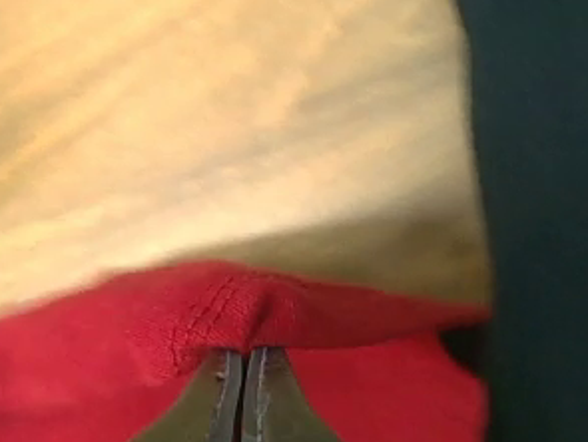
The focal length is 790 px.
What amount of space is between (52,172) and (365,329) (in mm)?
118

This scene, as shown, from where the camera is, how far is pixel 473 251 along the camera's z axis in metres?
0.230

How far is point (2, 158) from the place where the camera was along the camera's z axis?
0.269 metres

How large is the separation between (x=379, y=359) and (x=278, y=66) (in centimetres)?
9.4

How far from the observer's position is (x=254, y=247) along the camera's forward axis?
9.70 inches

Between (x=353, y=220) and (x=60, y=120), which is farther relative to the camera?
(x=60, y=120)

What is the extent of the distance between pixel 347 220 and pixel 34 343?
0.113 metres

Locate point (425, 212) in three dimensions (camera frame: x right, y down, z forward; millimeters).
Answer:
(39, -2, 233)

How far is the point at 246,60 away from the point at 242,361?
14.0 centimetres

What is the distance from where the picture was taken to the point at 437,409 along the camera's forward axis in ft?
0.742

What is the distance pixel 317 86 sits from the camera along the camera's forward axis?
0.241 meters

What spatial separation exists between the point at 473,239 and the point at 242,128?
0.257ft

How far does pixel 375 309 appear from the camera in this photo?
0.755 feet

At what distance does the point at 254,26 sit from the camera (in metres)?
0.246

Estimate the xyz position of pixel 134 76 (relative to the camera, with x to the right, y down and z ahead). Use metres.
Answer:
(-0.052, -0.047, 0.256)

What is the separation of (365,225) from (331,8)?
6.6 cm

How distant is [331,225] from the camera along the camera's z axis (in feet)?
0.787

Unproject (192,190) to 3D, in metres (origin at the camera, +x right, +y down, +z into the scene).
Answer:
(-0.032, -0.010, 0.251)

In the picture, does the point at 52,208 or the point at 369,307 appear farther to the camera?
the point at 52,208

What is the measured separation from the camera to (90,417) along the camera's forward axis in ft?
0.848
